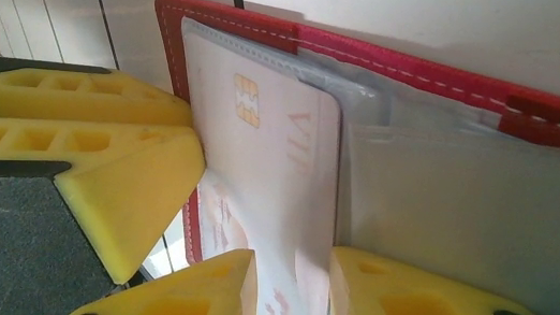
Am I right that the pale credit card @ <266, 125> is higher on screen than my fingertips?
Yes
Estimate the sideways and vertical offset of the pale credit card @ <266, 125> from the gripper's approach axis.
Left by 0.6 centimeters and up by 2.7 centimeters
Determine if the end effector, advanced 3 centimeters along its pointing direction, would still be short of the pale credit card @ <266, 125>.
No
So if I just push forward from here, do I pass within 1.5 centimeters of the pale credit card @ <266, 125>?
No
